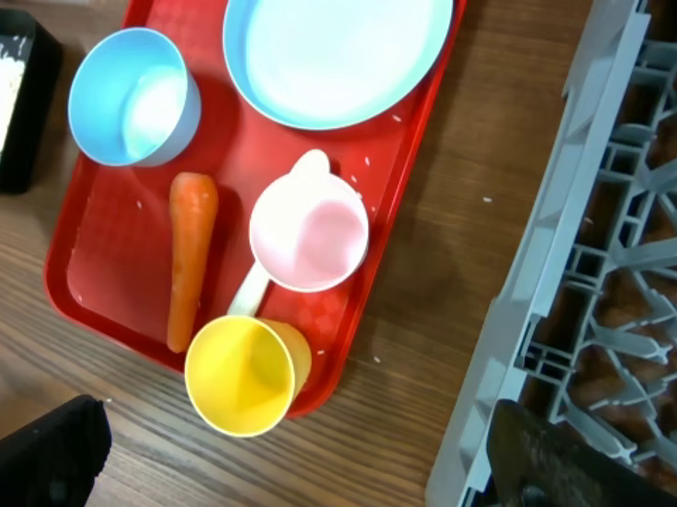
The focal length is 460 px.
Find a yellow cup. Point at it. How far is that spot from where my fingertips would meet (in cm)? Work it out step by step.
Where the fingertips would meet: at (292, 420), depth ≈ 9.5 cm
Yellow cup: at (248, 352), depth ≈ 35.4 cm
Ahead = object depth - fingertip depth = 35.4 - 9.5 = 25.9 cm
Right of the fingertips ≈ -3.4 cm
Down from the fingertips ≈ 4.3 cm
Total distance = √(ahead² + right² + down²) = √(25.9² + (-3.4)² + 4.3²) = 26.5 cm
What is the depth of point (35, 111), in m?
0.451
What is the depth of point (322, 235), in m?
0.364
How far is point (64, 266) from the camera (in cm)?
44.1
